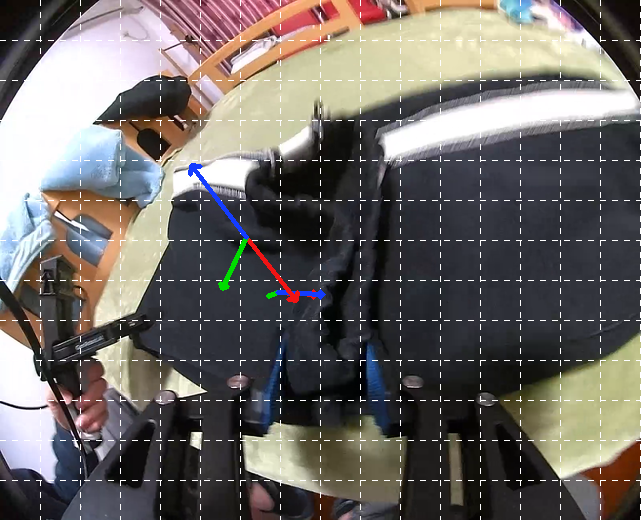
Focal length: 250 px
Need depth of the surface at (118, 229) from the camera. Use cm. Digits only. 61.0
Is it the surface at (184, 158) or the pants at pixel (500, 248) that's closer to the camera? pants at pixel (500, 248)
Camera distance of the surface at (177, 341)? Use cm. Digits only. 17.4
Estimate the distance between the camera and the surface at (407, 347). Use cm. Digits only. 11.3
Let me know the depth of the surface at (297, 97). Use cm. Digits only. 41.5
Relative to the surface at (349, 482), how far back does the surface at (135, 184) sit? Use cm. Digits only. 50.2
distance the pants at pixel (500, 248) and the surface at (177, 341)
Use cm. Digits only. 23.7
